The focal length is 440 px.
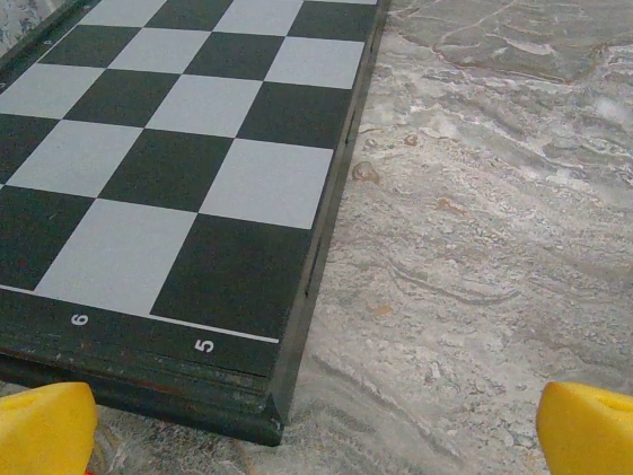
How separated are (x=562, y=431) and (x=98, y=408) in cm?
14.3

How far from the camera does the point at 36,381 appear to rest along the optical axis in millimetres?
150

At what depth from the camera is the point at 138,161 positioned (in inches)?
6.68

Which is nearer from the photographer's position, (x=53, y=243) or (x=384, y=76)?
(x=53, y=243)

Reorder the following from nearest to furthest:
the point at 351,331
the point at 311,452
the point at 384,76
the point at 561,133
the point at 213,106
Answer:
1. the point at 311,452
2. the point at 351,331
3. the point at 213,106
4. the point at 561,133
5. the point at 384,76

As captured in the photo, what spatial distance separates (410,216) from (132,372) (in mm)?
131

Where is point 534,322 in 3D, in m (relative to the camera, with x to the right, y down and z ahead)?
(0.082, 0.032, 0.166)

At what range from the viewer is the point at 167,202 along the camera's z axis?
156 mm

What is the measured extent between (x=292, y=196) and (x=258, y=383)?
66mm

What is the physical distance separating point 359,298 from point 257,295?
0.06 metres

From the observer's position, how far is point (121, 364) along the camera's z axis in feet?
0.40

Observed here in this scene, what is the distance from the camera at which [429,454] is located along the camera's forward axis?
5.49 inches

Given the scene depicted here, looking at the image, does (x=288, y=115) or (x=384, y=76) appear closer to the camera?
(x=288, y=115)

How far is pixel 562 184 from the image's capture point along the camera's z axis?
8.20 inches

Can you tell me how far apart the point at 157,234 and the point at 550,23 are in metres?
0.30

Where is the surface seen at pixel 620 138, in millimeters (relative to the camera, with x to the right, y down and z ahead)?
(154, -50, 226)

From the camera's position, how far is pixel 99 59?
0.22m

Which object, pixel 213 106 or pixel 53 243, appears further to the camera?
pixel 213 106

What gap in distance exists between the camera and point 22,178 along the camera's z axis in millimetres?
167

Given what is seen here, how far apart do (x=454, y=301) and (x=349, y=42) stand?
13.4 cm

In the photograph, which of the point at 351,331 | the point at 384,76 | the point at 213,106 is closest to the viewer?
the point at 351,331

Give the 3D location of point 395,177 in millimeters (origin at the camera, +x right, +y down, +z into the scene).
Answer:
(38, -29, 216)

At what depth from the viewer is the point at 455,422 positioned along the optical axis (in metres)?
0.14
